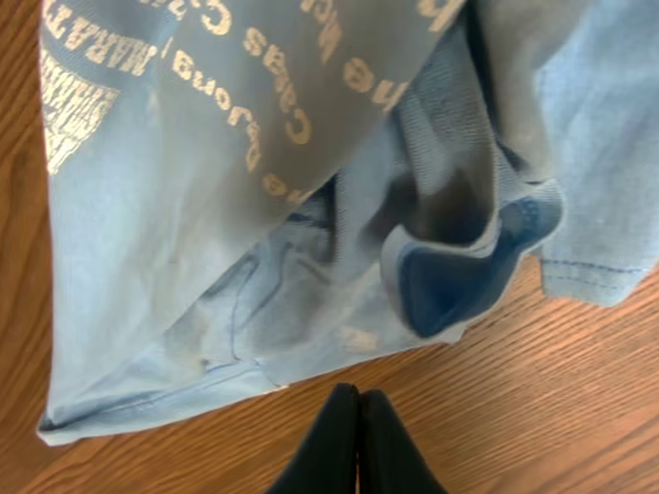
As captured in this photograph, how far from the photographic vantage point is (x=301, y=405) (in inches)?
9.46

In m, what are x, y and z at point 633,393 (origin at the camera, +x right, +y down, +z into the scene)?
(0.146, 0.070, 0.202)

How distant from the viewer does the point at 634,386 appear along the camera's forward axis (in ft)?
0.656

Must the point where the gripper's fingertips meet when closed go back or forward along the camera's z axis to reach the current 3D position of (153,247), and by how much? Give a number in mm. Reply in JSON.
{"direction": "forward", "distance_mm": 87}

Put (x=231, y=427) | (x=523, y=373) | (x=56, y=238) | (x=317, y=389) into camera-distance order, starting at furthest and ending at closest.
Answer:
(x=231, y=427) > (x=317, y=389) > (x=523, y=373) > (x=56, y=238)

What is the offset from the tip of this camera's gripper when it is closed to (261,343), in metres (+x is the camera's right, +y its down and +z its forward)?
(-0.035, 0.008, 0.103)

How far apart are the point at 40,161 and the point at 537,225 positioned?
0.674ft

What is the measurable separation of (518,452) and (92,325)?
0.217 meters

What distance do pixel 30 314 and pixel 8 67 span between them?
4.93 inches

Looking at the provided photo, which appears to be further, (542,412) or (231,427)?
(231,427)

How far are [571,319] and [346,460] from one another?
16.4 cm

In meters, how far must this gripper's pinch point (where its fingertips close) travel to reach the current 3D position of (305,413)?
0.159

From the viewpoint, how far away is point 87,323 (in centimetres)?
19.5

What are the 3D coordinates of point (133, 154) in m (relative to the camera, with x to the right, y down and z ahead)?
(-0.069, -0.033, 0.164)

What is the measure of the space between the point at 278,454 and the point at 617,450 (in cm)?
18.3

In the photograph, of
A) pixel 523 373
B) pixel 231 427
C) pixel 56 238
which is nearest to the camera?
pixel 56 238

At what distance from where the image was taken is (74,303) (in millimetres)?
193

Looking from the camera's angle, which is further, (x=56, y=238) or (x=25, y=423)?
(x=25, y=423)

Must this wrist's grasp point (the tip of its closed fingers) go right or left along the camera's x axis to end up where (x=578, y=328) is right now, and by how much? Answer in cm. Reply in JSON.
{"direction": "right", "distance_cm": 10.6}

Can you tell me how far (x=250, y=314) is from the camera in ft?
0.632

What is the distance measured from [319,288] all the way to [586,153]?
0.106 metres

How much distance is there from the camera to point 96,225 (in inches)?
7.19

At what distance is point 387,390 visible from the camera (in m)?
0.226

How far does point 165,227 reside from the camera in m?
0.175

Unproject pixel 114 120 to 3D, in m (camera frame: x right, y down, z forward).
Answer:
(-0.074, -0.044, 0.158)

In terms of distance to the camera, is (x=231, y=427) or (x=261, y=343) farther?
(x=231, y=427)

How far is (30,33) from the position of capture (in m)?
0.181
